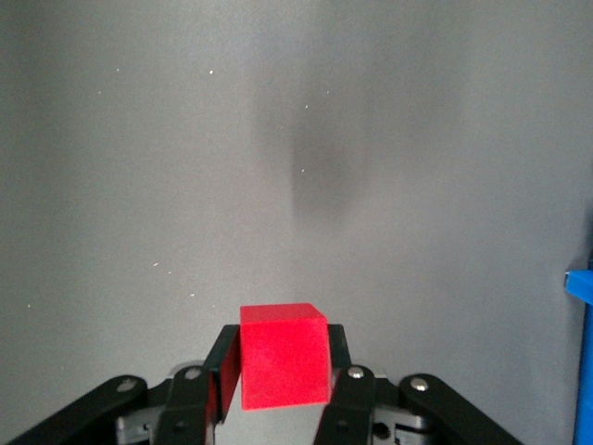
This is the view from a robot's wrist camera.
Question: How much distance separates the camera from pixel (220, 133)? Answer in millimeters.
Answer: Maybe 252 millimeters.

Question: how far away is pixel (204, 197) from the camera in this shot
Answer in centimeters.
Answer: Its depth is about 26.1 centimeters.

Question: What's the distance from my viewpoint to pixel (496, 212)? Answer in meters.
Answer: Pixel (496, 212) sits about 0.270 meters away.

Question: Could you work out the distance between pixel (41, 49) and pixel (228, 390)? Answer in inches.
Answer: About 10.0 inches apart.

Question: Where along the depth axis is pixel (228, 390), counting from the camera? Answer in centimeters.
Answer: It's 13.6 centimeters away.

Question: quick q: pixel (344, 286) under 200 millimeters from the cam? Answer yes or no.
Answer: No.

